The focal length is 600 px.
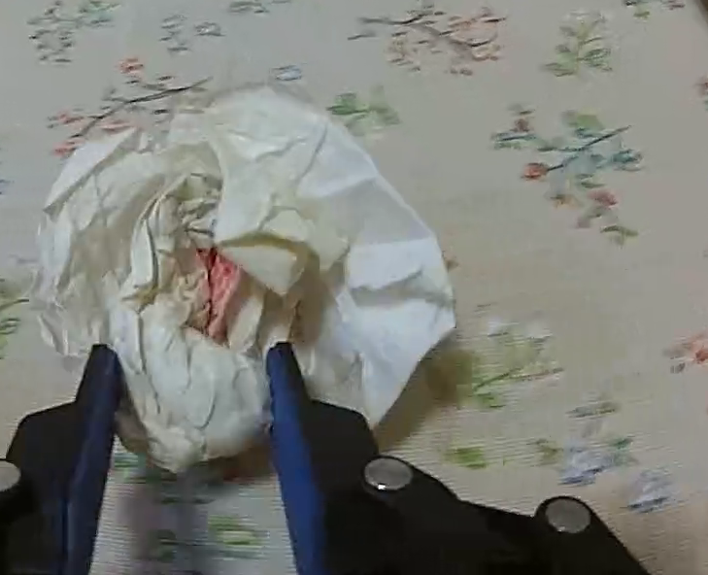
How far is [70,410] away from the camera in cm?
9.1

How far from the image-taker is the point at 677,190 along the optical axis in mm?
168

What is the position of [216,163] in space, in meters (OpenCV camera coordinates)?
(-0.028, -0.026, 0.120)

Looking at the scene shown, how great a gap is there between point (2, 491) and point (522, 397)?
11.2 cm

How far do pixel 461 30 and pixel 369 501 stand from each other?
185mm

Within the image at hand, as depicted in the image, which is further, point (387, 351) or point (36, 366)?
point (36, 366)

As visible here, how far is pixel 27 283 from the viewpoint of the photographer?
159mm

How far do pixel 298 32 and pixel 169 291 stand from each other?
14.0cm

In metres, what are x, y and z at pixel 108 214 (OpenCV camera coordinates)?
(-0.051, -0.015, 0.117)

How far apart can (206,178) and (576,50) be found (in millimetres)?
157

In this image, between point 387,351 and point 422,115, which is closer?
point 387,351

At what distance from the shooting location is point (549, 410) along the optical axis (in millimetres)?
137

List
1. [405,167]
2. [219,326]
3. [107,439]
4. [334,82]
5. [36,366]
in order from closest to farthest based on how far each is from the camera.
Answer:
[107,439], [219,326], [36,366], [405,167], [334,82]

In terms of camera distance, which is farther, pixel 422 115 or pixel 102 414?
pixel 422 115

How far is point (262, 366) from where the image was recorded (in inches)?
4.61

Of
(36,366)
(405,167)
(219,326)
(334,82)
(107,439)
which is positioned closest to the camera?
(107,439)

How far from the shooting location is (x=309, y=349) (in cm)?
12.5

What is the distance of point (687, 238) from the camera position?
15.9 centimetres

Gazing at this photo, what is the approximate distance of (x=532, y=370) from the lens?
5.62 inches

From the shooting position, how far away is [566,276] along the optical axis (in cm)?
15.6

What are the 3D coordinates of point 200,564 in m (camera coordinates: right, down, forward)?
(-0.030, 0.062, 0.120)

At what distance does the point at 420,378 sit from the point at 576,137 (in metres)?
0.096

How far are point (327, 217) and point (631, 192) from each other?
0.104 meters
